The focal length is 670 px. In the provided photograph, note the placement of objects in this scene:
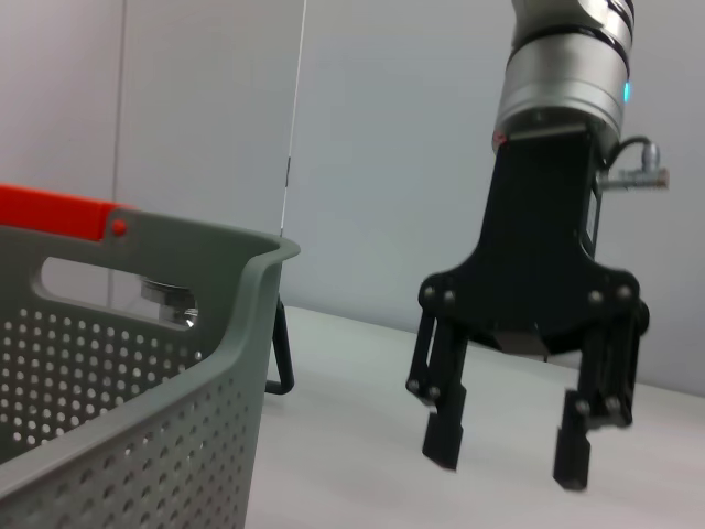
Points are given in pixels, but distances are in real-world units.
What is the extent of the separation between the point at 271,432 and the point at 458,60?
20.86 inches

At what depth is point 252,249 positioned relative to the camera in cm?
35.0

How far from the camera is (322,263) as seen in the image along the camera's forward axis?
94.7 centimetres

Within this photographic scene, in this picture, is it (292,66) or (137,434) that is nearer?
(137,434)

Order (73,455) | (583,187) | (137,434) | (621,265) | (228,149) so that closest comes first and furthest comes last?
(73,455) → (137,434) → (583,187) → (621,265) → (228,149)

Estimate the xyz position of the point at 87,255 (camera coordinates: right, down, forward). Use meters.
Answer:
(-0.150, -0.008, 0.395)

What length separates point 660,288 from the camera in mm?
799

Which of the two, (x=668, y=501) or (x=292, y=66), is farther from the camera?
(x=292, y=66)

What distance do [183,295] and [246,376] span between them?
25.3 centimetres

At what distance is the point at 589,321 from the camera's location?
28.6 centimetres

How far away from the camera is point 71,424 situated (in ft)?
1.352

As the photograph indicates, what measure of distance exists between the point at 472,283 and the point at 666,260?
0.569 m

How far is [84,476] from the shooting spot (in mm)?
199

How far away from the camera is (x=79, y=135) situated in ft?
1.816

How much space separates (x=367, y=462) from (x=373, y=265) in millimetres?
426

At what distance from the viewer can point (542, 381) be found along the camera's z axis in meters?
0.768

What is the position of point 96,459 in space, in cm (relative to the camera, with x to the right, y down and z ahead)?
(-7.4, 5.7, 20.2)

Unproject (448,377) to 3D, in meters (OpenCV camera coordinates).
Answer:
(0.049, 0.051, 0.317)

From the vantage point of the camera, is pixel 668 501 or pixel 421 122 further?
pixel 421 122

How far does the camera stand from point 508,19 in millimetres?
816

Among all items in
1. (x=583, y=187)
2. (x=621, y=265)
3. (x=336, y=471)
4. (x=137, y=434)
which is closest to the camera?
(x=137, y=434)

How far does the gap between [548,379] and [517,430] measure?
0.171 m

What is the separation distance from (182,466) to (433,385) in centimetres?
12.2
